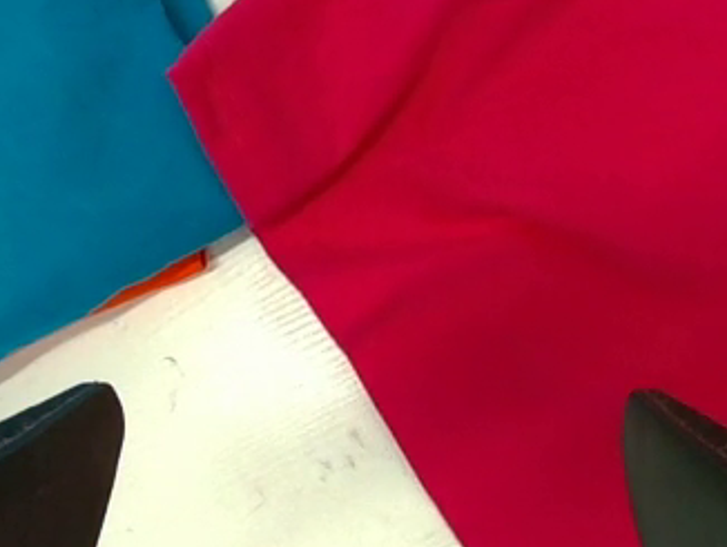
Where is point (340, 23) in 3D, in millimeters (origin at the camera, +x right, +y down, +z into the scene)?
(-8, -92, 326)

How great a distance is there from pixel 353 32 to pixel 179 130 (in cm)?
7.3

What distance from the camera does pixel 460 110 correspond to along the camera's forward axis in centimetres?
32.5

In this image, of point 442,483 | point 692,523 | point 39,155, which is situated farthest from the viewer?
point 442,483

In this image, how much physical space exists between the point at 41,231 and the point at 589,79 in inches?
8.00

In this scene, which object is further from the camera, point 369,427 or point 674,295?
point 369,427

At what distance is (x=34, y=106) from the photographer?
0.312 meters

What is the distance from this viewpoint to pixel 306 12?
0.327m

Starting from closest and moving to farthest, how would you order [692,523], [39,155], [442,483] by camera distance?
[692,523], [39,155], [442,483]

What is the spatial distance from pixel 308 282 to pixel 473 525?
114 mm

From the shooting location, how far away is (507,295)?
0.327m

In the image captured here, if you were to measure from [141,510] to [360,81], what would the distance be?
0.640ft

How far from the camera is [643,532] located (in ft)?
0.443

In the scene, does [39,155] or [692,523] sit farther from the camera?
[39,155]

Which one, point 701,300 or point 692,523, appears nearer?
point 692,523

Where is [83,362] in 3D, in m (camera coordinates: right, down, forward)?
(-0.116, 0.037, 0.365)

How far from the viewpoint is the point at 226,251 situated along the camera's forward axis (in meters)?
0.355

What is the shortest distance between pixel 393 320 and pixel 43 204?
133 millimetres

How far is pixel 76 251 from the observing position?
0.310 meters

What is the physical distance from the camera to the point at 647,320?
32.0 centimetres

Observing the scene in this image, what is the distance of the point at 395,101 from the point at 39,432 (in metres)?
0.229

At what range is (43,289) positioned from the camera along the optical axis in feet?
1.025

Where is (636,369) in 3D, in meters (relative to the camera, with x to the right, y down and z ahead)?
(0.102, 0.036, 0.321)
